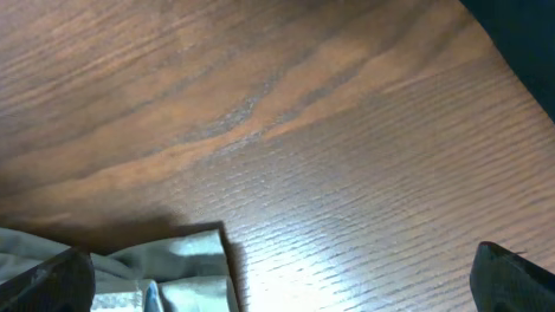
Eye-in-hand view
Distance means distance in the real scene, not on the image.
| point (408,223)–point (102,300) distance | 19.0 centimetres |
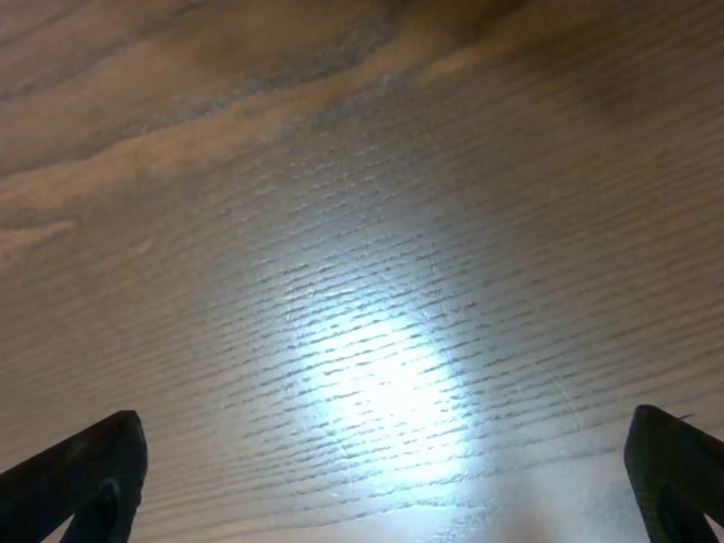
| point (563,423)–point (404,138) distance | 13.0 centimetres |
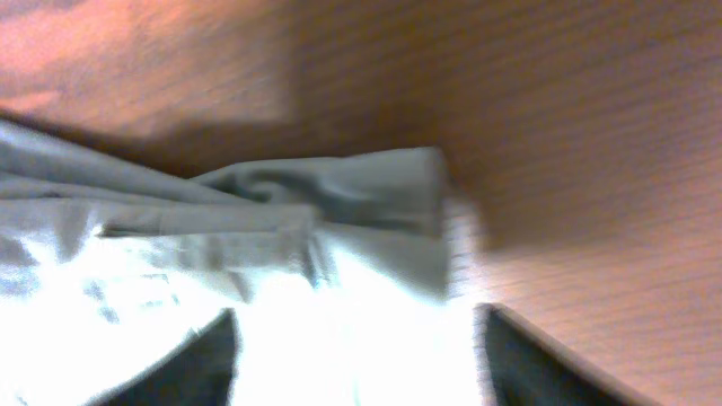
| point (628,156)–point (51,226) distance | 16.4 centimetres |
